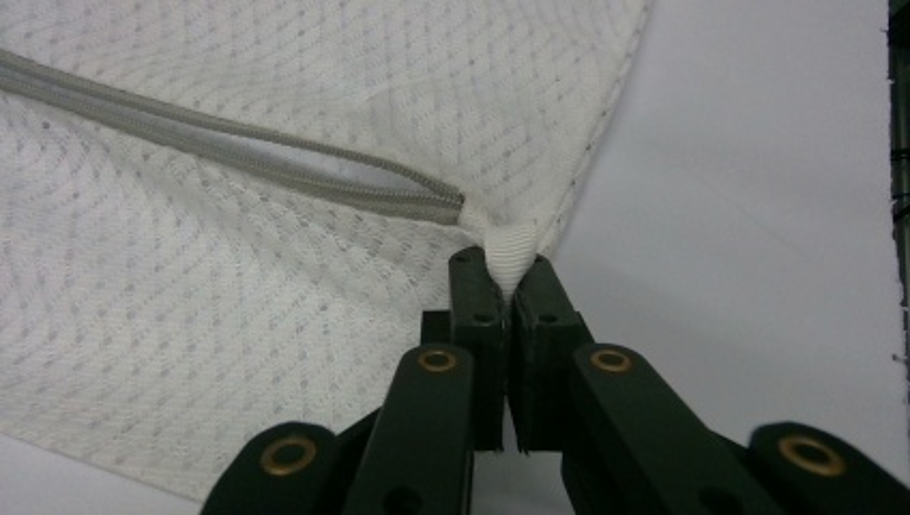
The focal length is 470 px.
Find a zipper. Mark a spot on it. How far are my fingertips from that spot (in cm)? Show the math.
Where the fingertips would meet: pixel (491, 284), depth ~ 11.2 cm
Zipper: pixel (198, 134), depth ~ 13.8 cm
Forward = object depth - fingertip depth = 13.8 - 11.2 = 2.6 cm
Right of the fingertips ~ -8.5 cm
Down from the fingertips ~ -4.3 cm
Distance = sqrt(forward**2 + right**2 + down**2) = sqrt(2.6**2 + (-8.5)**2 + (-4.3)**2) = 9.9 cm
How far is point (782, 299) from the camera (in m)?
0.125
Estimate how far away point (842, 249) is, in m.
0.131
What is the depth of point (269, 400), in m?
0.102
